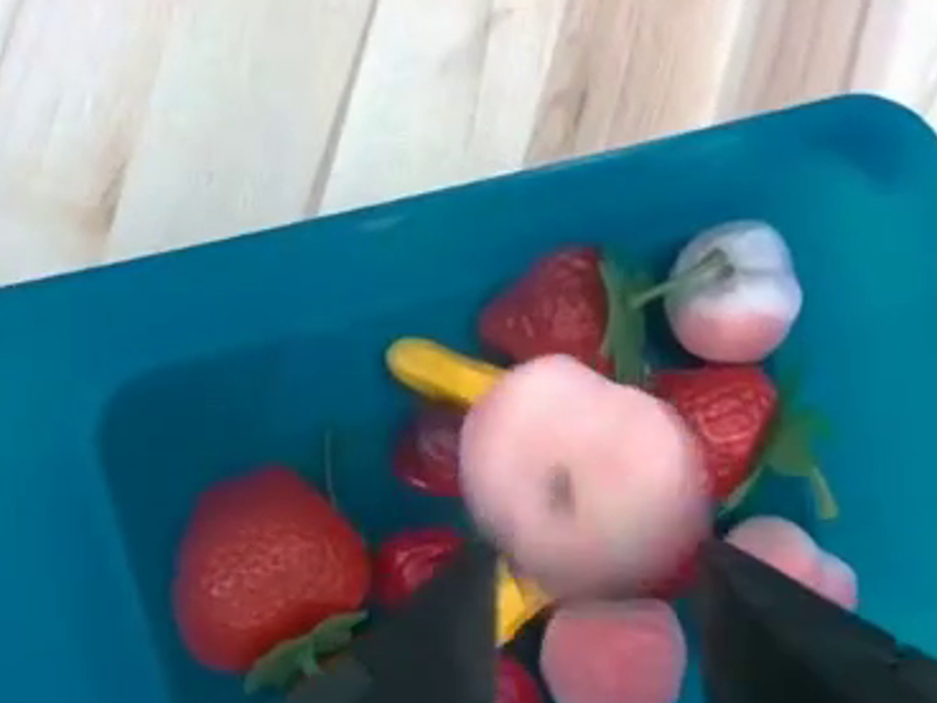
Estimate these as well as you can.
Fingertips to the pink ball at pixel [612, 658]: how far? About 8.0 centimeters from the pink ball at pixel [612, 658].
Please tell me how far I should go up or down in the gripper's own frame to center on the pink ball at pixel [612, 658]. The up/down offset of the pink ball at pixel [612, 658] from the tool axis, in the gripper frame, is 5.6 centimeters down.
